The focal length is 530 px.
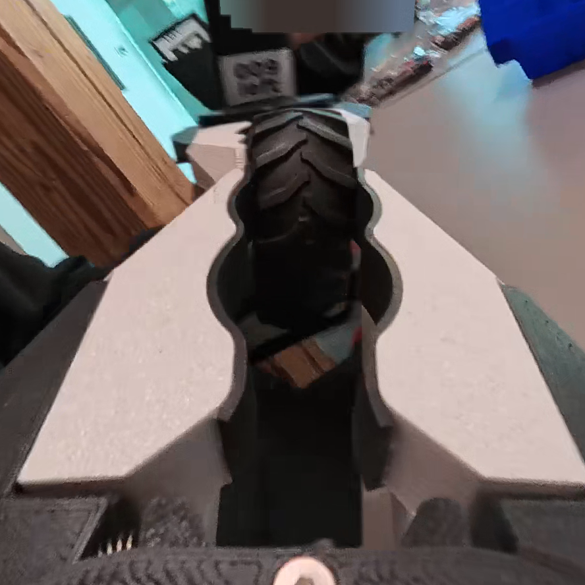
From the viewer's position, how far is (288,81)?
11.32 inches

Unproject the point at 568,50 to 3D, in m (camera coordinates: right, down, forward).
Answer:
(0.242, -0.213, 0.433)

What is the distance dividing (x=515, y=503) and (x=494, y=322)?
0.030m

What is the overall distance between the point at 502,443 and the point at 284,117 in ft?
0.298

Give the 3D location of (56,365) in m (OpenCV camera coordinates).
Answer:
(-0.034, 0.010, 0.080)

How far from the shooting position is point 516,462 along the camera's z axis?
6.8 centimetres

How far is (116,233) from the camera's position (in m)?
0.800

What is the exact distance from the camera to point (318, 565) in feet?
0.184

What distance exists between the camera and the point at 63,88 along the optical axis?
0.720 m

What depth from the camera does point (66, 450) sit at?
0.070 meters

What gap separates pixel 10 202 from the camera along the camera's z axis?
312.1cm

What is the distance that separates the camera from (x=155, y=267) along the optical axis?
3.82 inches

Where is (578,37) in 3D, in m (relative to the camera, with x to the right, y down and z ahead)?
(0.245, -0.220, 0.422)

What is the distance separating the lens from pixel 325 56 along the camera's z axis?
1145mm
